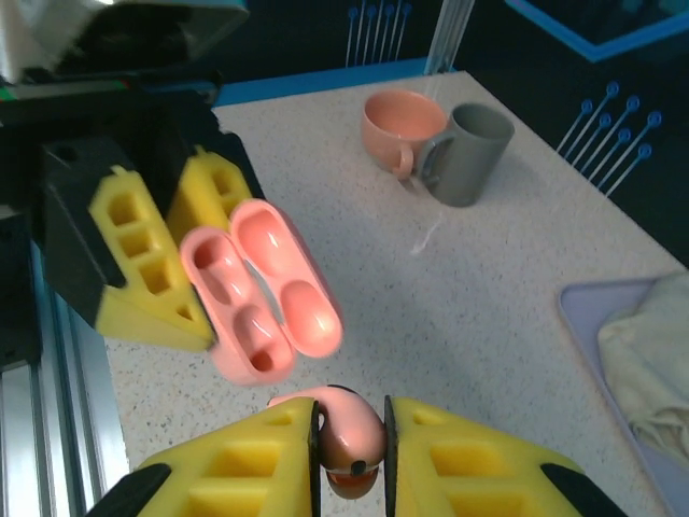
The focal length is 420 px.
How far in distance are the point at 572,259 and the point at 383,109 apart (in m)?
0.33

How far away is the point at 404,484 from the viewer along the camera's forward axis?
62mm

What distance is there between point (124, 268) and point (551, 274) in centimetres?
51.9

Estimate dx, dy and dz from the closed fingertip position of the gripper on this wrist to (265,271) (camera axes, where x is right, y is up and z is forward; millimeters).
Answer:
(-30, 31, 56)

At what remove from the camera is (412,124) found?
61.4 cm

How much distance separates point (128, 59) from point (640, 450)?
0.50m

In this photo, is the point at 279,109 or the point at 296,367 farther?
the point at 279,109

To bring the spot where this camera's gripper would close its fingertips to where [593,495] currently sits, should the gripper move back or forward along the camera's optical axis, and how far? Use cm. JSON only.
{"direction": "back", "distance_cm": 3.9}

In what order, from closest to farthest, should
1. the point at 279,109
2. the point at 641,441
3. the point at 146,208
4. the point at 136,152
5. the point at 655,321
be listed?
1. the point at 146,208
2. the point at 136,152
3. the point at 641,441
4. the point at 655,321
5. the point at 279,109

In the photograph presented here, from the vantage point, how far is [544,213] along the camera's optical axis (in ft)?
1.97

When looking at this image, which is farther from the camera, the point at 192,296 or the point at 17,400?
the point at 17,400

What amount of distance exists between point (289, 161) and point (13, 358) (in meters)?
0.39

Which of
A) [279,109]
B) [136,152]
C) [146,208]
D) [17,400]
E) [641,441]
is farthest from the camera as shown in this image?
[279,109]

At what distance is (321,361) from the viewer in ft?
1.37

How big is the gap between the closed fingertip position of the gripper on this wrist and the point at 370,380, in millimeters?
330

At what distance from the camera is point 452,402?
410mm

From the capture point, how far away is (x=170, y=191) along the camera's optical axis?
0.549 ft

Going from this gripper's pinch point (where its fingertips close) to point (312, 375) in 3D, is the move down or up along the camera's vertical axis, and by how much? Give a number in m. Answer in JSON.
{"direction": "down", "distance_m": 0.074}

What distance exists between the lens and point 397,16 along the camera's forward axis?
30.15 inches

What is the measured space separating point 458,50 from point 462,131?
45.0 cm

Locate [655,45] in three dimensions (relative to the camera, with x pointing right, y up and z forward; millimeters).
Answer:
(401, 282, 542)

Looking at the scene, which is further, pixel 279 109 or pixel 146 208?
pixel 279 109

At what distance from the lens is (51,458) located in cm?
33.6

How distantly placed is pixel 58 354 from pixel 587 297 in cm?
57.7

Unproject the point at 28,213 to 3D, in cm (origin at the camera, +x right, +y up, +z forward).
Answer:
(-11.8, 1.8, 15.5)

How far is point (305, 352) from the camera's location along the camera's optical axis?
15.0 cm

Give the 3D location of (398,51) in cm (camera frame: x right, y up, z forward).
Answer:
(10.4, 41.6, 82.5)
